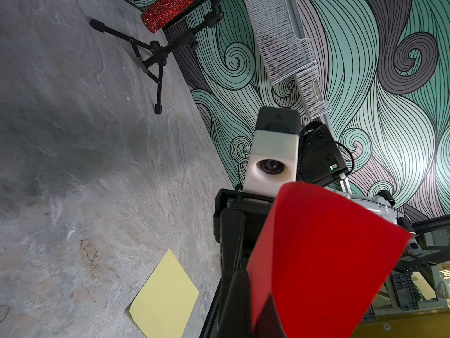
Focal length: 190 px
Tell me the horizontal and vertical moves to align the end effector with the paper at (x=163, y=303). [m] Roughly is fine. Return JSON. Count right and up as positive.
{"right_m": -0.15, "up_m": -0.25}
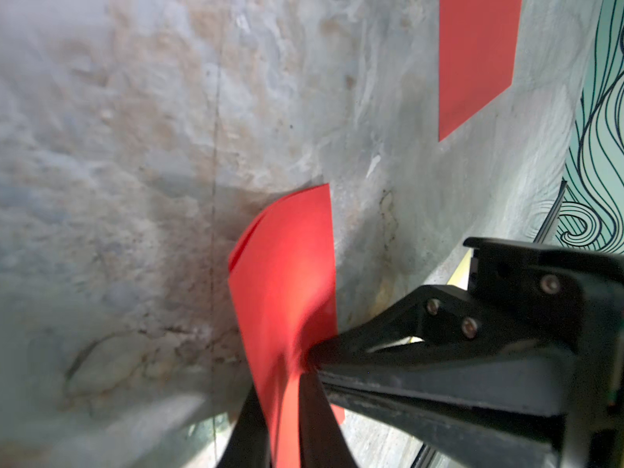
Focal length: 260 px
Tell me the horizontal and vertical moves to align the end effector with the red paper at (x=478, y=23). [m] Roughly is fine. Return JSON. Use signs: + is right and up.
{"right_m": 0.11, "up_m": 0.12}
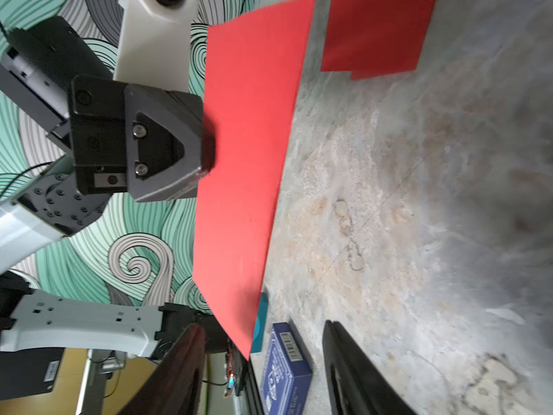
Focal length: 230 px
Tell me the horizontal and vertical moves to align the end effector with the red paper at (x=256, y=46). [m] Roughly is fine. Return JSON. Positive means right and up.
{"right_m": 0.00, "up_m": 0.10}
